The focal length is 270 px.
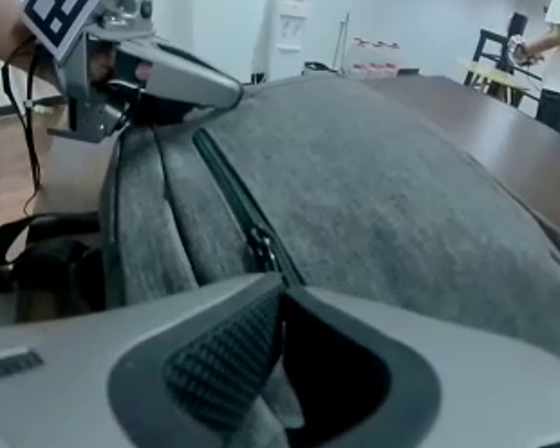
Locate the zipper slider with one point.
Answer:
(259, 257)

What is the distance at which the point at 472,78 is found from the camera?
2139 mm

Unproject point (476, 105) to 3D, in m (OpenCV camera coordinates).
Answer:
(0.635, -0.337, 0.692)

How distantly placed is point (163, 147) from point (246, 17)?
8.526 ft

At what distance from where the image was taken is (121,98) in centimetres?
21.6

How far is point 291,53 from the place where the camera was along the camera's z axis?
2255mm

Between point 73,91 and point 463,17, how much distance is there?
547.7cm

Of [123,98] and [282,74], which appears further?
[282,74]

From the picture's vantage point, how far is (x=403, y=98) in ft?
2.10

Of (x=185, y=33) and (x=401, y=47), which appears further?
(x=401, y=47)

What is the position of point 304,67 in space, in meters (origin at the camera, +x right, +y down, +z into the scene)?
(0.255, -1.585, 2.447)

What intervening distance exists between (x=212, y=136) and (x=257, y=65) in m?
2.80

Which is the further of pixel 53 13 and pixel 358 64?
pixel 358 64

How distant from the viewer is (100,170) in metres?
0.32

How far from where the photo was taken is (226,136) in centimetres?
19.3

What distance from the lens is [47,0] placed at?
0.12 meters

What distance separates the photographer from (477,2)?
9.824 feet

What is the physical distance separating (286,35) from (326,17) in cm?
78.8
